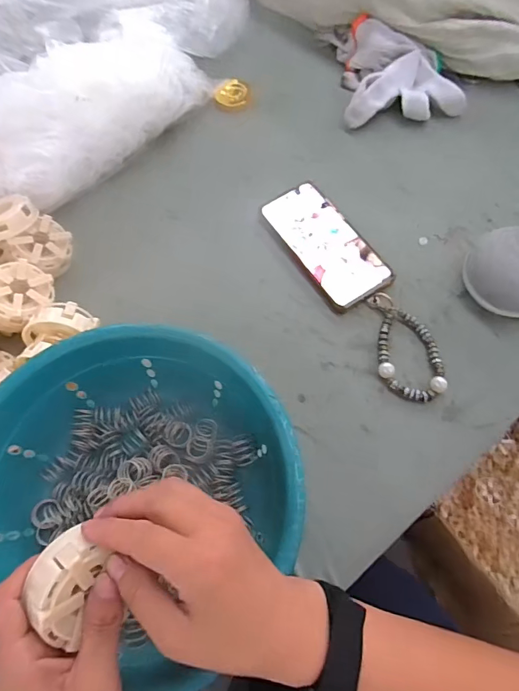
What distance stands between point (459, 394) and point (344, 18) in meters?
0.537

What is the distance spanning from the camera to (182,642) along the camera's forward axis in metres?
0.220

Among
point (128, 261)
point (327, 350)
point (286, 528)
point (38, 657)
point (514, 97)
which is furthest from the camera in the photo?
point (514, 97)

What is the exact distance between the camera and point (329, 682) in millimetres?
235

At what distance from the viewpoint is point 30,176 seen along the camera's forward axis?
0.480 m

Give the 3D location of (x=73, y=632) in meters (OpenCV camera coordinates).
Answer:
(-0.104, 0.161, 0.238)

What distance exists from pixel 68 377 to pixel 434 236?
0.417 m

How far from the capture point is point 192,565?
0.216m

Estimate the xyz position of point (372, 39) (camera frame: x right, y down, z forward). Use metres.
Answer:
(0.150, -0.407, 0.565)

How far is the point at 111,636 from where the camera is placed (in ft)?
0.777

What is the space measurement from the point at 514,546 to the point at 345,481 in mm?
673

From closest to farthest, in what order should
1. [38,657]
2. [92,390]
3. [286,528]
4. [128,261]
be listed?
[38,657] → [286,528] → [92,390] → [128,261]

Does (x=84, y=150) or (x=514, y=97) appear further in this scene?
(x=514, y=97)

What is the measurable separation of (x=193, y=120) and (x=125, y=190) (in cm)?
14.8

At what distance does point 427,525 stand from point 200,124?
0.702 metres

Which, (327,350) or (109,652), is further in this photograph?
(327,350)

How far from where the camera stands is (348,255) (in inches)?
18.69

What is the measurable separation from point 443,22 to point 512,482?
842 millimetres

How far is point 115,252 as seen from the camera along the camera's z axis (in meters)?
0.507

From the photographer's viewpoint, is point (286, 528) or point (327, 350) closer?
point (286, 528)

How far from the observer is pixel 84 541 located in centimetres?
24.0

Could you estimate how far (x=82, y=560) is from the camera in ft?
0.764

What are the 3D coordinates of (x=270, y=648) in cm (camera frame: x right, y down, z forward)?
(0.6, 16.3, 22.8)
